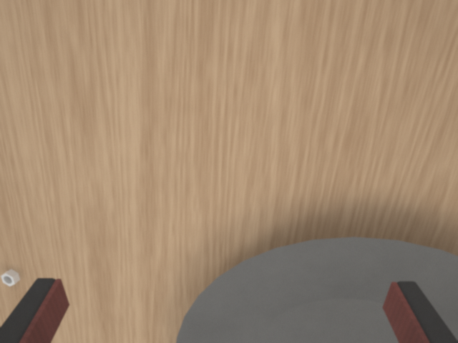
### The point at (314,145) is the target. How far do I shift sideways and vertically to align (mm)? Just the number. Count right and down as positive.
(+42, -5)

### How far would the fingers have to move in a straight line to touch the nut (mm)? Just the number.
208

### What distance is the point at (380,268) from the camera at (mm)? Just the number.
163

